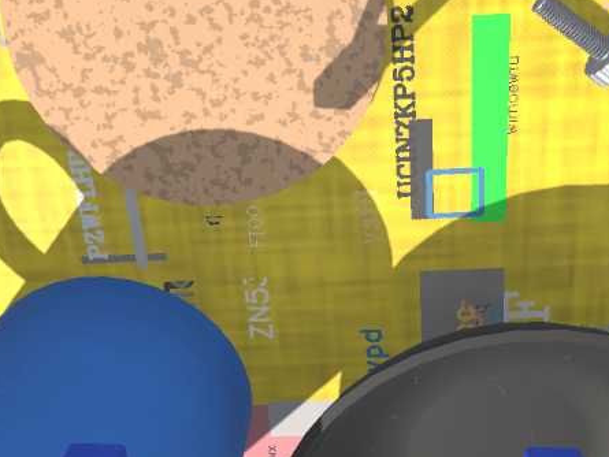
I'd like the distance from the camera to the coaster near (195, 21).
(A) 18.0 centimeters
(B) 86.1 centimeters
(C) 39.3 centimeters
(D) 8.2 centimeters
(A)
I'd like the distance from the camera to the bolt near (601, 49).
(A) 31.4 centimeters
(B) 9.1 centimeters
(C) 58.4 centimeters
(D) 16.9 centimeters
(D)
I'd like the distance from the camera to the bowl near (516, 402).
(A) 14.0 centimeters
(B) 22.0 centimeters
(B)
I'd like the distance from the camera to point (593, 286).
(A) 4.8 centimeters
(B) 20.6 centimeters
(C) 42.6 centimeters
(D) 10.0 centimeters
(B)
